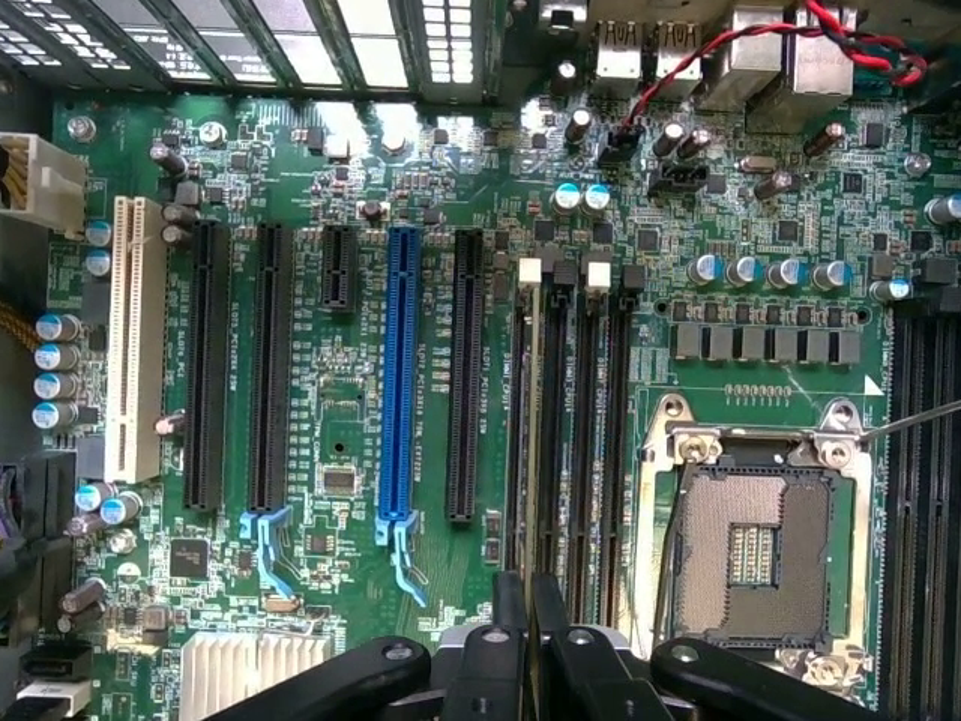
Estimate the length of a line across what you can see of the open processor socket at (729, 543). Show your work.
Physical size ≈ 7.7 cm
Edges: (637, 541), (869, 547)
Size in pixels = √((869 − 637)² + (547 − 541)²) = 232 px
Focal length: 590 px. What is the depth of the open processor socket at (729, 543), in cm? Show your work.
Depth = focal length × physical size ÷ size in pixels = 590 × 7.7 ÷ 232 = 19.6 cm
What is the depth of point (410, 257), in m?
0.18
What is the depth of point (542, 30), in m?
0.17
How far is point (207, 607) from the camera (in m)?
0.19
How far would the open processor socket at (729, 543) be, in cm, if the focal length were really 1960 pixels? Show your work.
Depth = focal length × physical size ÷ size in pixels = 1960 × 7.7 ÷ 232 = 65.1 cm
